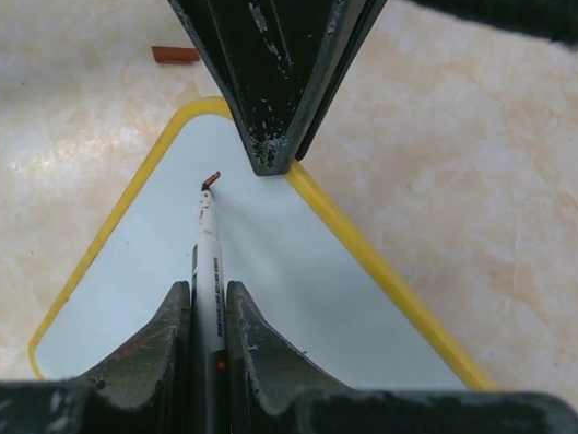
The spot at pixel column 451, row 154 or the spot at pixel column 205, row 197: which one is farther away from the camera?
I think the spot at pixel column 451, row 154.
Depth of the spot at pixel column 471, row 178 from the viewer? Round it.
Looks like 44 cm.
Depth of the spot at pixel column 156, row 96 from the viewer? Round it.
Roughly 40 cm.
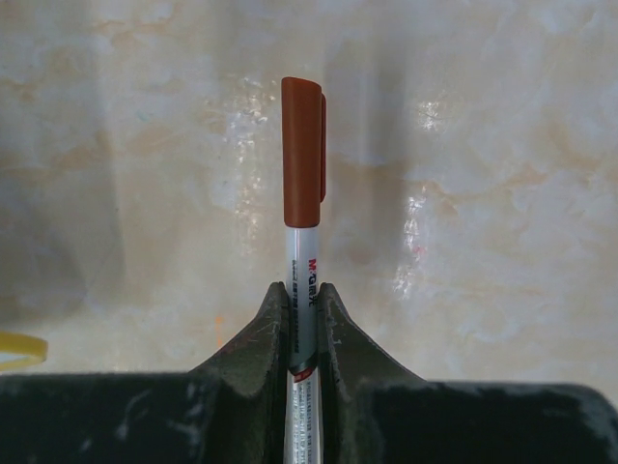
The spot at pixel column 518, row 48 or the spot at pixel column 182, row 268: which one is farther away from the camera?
I think the spot at pixel column 182, row 268.
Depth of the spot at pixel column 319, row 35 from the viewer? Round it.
Looks like 14 cm.
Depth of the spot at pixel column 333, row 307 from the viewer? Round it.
Roughly 11 cm.
